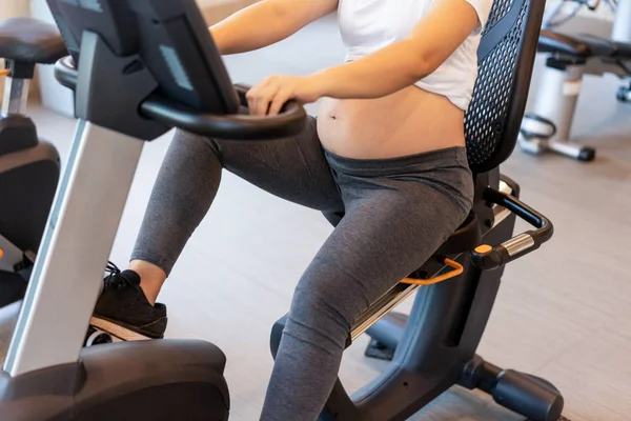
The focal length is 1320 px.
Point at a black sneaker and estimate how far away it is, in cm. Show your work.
Position in the image: (127, 308)
Edges: (104, 279), (155, 338)
Size in pixels = √((155 − 104)² + (338 − 279)²) = 78 px
Physical size ≈ 16.0 cm
Distance from the camera = focal length × physical size / size in pixels = 1320 × 16.0 / 78 = 270.8 cm
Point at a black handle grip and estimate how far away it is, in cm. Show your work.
Position in the image: (208, 120)
Edges: (55, 76), (301, 131)
Size in pixels = √((301 − 55)² + (131 − 76)²) = 252 px
Physical size ≈ 42.3 cm
Distance from the camera = focal length × physical size / size in pixels = 1320 × 42.3 / 252 = 221.6 cm
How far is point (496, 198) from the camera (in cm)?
310.0
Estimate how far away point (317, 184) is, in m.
2.992
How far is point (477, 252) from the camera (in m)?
2.929
